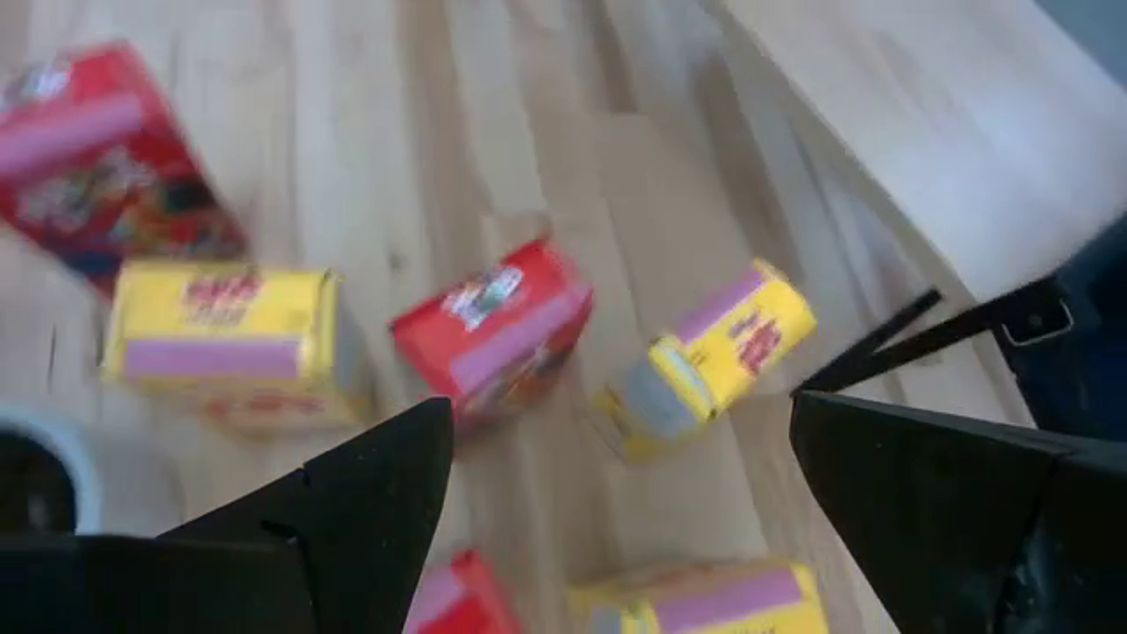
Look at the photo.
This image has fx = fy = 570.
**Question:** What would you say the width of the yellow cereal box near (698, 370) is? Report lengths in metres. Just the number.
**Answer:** 0.035

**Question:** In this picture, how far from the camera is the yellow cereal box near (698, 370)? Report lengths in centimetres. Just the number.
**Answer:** 22.8

